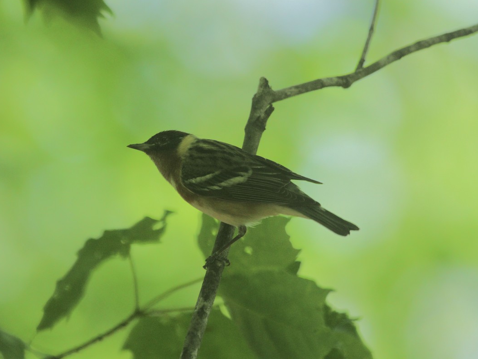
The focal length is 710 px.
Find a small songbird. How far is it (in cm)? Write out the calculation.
Pixel: (233, 181)
Edges: (129, 145), (357, 228)
Size in pixels = √((357 − 129)² + (228 − 145)²) = 243 px
Actual size ≈ 13.0 cm
Depth = focal length × actual size / size in pixels = 710 × 13.0 / 243 = 38.0 cm
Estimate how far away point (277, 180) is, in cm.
38.4
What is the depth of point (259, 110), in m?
0.350
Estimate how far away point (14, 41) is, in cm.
44.1
